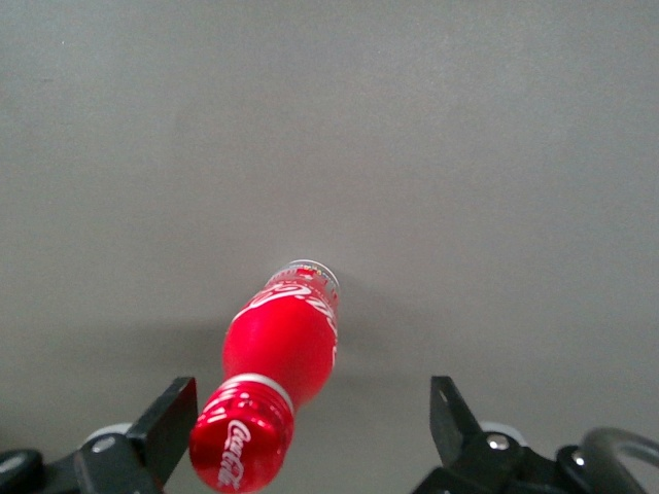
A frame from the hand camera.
Pixel (616, 152) and pixel (268, 301) differ in depth, and the closer of them is pixel (268, 301).
Pixel (115, 303) lies at roughly 0.29 m from the camera.
Looking through the camera, pixel (569, 217) is about 0.29 m away.
In this image, the depth of pixel (179, 325) is roughly 0.29 m.
